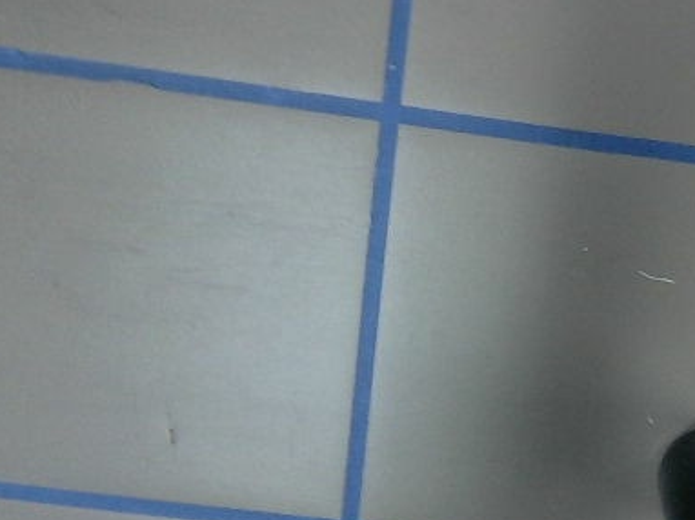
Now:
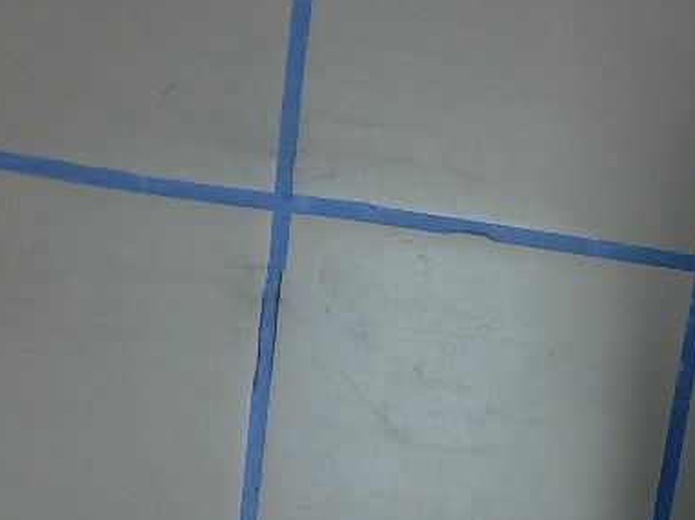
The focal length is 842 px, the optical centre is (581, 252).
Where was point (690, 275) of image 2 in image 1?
[374, 124]
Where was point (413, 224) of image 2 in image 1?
[65, 72]
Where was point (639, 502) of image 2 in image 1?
[337, 371]
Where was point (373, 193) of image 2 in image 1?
[17, 38]
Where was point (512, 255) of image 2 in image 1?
[177, 105]
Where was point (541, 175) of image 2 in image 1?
[202, 15]
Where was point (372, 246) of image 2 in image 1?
[21, 97]
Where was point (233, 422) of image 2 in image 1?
out of view
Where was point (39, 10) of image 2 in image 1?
out of view
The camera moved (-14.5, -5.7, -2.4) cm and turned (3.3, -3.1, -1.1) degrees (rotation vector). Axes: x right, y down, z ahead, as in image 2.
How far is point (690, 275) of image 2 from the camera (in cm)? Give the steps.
Same point in image 1: (374, 124)
Lens distortion: small
Without the rotation = (374, 124) rotated by (-3.3, 3.1, 1.1) degrees = (425, 171)
Disparity in x = 425 - 690 = -265 px
Pixels from centre = 425 - 581 = -156 px
Depth = (focal length · move right - pixels from centre · move ahead) / disparity = (842 · (-14.5) - (-156) · (-2.4)) / (-265) = (-12209 - 374.4) / (-265) = -12583.4 / (-265) = 47.5 cm
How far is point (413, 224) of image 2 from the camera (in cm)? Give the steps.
Same point in image 1: (65, 72)
Lens distortion: small
Without the rotation = (65, 72) rotated by (-3.3, 3.1, 1.1) degrees = (134, 118)
Disparity in x = 134 - 413 = -279 px
Pixels from centre = 134 - 581 = -447 px
Depth = (focal length · move right - pixels from centre · move ahead) / disparity = (842 · (-14.5) - (-447) · (-2.4)) / (-279) = (-12209 - 1072.8) / (-279) = -13281.8 / (-279) = 47.6 cm
